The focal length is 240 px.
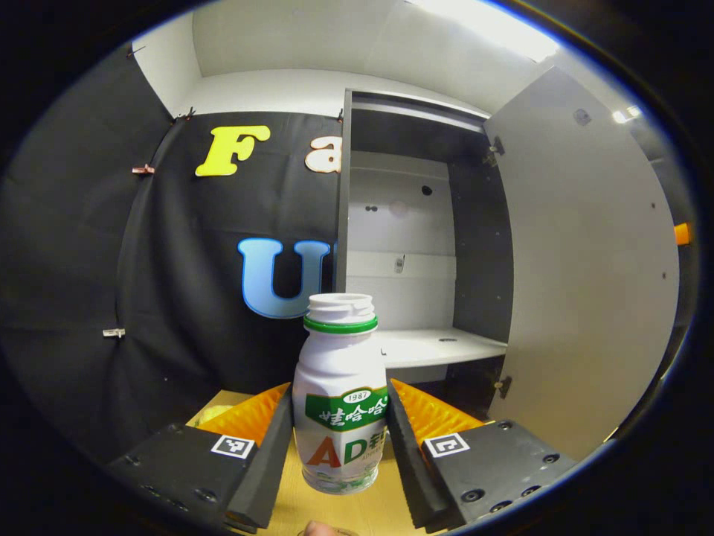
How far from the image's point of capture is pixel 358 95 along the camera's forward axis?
1.415ft

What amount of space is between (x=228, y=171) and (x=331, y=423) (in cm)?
99.6

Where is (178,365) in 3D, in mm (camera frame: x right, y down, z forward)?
(-669, 427, 645)

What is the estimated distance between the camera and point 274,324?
765 millimetres

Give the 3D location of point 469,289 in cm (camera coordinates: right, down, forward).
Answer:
(31.6, 6.6, 61.1)

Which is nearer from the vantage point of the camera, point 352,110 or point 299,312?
point 352,110

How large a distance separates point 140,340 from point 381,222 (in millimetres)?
1010

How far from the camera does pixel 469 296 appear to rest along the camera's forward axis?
1.987 ft

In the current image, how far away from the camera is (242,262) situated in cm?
75.8

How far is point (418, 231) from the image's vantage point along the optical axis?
695 millimetres

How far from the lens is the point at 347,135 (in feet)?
1.25

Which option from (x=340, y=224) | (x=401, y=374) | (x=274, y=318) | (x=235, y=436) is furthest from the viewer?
(x=274, y=318)

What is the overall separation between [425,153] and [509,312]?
0.59m

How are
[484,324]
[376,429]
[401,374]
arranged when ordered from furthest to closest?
[401,374], [484,324], [376,429]

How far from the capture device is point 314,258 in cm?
82.0

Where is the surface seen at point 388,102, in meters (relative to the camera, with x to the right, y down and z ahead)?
(0.089, -0.458, 0.445)

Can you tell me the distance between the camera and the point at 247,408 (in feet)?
0.30

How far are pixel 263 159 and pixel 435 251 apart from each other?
2.527ft

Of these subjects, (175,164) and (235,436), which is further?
(175,164)

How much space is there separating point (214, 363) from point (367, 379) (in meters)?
0.86

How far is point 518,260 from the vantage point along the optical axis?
1.345ft

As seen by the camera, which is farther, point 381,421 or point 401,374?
point 401,374

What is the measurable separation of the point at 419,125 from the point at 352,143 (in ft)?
0.72
